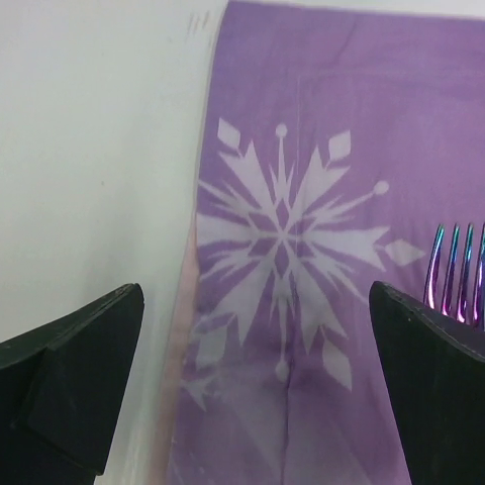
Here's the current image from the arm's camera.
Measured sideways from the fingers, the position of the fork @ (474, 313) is 3.7 inches right.
